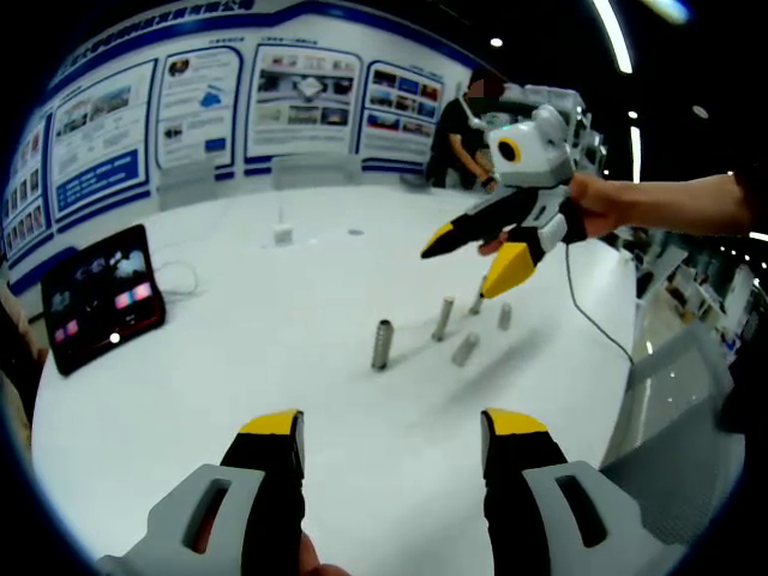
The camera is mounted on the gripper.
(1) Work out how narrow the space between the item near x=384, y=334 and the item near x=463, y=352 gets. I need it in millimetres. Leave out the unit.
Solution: 74
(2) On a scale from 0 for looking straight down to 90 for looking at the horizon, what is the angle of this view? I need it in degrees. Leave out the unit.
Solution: 58
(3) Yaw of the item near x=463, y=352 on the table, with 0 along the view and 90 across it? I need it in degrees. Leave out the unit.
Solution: 36
